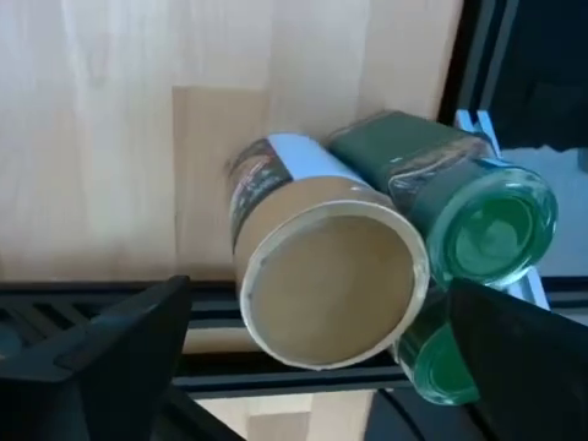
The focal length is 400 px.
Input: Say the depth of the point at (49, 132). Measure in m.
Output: 0.183 m
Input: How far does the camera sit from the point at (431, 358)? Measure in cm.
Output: 14.1 cm
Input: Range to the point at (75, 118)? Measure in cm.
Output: 18.3 cm
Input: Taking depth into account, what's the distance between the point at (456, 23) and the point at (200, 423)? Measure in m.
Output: 0.217 m
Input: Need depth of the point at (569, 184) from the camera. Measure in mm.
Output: 252 mm
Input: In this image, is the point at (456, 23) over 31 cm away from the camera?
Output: No
